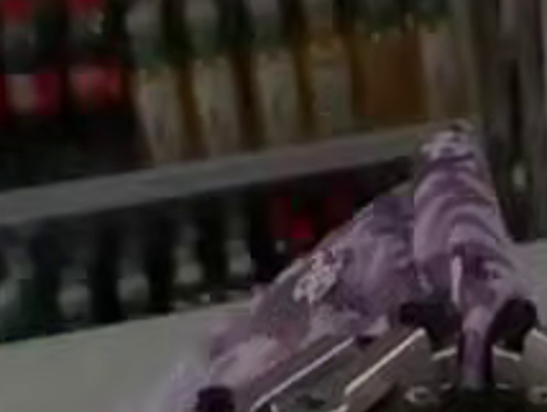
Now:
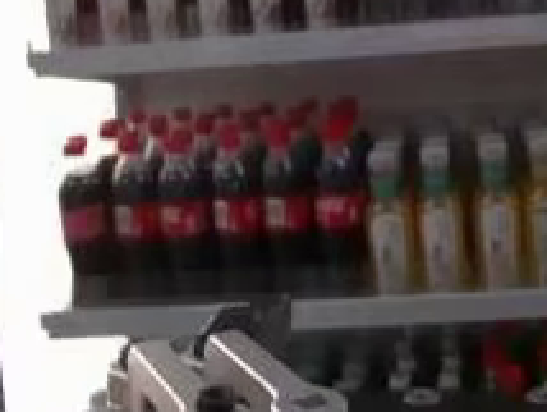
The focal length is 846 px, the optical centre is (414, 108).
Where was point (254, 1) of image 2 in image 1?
out of view
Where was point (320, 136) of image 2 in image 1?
[68, 1]
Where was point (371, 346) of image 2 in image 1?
[148, 217]
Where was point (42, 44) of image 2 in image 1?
out of view
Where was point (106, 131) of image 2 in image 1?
out of view
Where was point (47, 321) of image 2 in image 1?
out of view
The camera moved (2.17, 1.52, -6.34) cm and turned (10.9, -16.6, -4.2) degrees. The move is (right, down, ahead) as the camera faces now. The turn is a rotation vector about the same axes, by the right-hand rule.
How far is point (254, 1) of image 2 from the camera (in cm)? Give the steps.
In image 1: out of view, so can't triangulate
Depth ≈ 115.6 cm
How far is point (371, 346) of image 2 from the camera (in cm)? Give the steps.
In image 1: (148, 217)
Lens distortion: small
With the camera's turn undone = (148, 217) rotated by (-10.9, 16.6, 4.2) degrees = (383, 367)
Disparity in y = 367 - 346 = 21 px
Pixels from centre = 367 - 108 = 259 px
Depth = (focal length × move down - pixels from centre × move ahead) / disparity = (846 × 1.52 - 259 × (-6.34)) / 21 = (1285.92 - (-1642.06)) / 21 = 2927.98 / 21 = 139.4 cm
